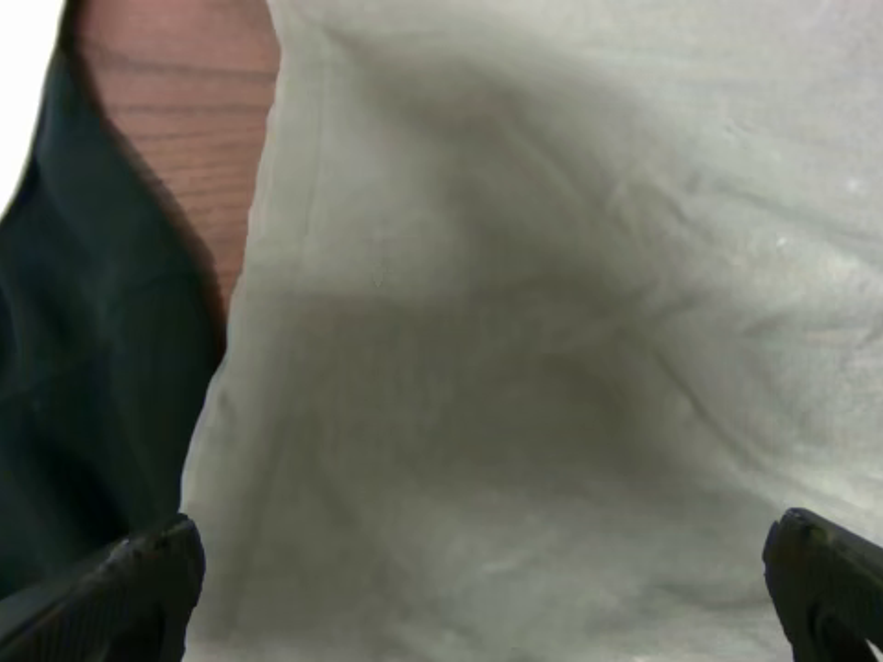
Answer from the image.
**Question:** In 3D, how far are the fingertips from the black garment @ column 50, row 387, in m? Round it.
**Answer:** about 0.15 metres

